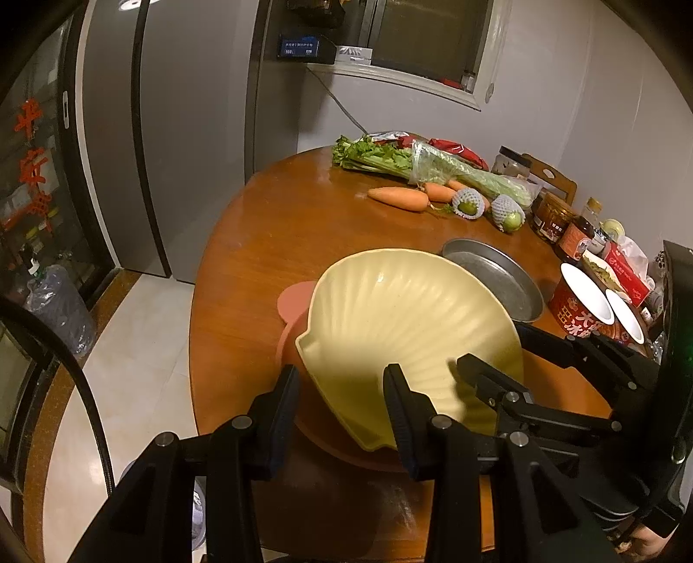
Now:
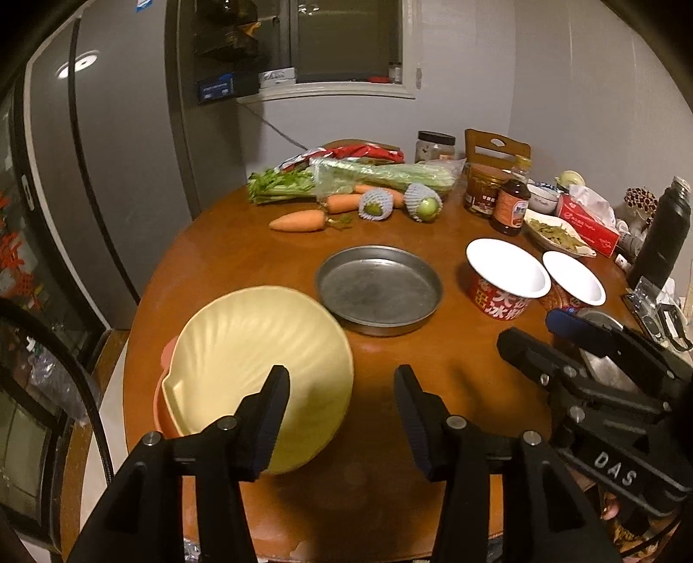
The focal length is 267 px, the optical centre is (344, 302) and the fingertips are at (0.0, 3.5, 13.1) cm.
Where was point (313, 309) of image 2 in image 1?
[476, 285]
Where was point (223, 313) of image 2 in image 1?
[370, 270]
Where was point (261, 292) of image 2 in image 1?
[417, 256]
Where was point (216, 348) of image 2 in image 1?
[357, 308]
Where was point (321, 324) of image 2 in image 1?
[484, 302]
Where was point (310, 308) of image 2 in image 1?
[473, 284]
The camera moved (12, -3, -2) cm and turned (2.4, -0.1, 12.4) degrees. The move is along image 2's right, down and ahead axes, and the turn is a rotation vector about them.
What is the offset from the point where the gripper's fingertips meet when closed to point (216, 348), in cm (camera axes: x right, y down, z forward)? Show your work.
Match in image 1: (357, 308)
Lens distortion: too large to triangulate
Depth by eye ≈ 20.7 cm
Right of the camera ≈ -10.9 cm
Down from the camera ≈ 3.9 cm
Offset = (right, down, depth) − fingertips = (-10.9, 3.9, 20.7) − (0.0, 3.5, 13.1) = (-10.9, 0.4, 7.6) cm
Between the fingers? no
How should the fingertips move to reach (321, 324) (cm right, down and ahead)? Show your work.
Match in image 1: (484, 302)
Lens distortion: too large to triangulate
Depth by eye ≈ 19.7 cm
Right of the camera = (x − centre x) × depth / focal length = (321 − 344) × 19.7 / 267 = -1.7 cm
Down from the camera = (y − centre y) × depth / focal length = (324 − 302) × 19.7 / 267 = 1.6 cm
Offset = (right, down, depth) − fingertips = (-1.7, 1.6, 19.7) − (0.0, 3.5, 13.1) = (-1.7, -1.9, 6.6) cm
Between the fingers? no
